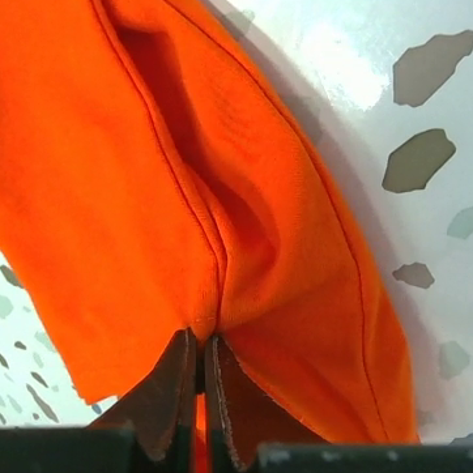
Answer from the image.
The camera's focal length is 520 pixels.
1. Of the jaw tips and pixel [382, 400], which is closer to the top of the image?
The jaw tips.
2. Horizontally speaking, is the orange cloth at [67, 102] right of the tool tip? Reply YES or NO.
NO.
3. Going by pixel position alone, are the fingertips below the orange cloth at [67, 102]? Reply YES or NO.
YES.
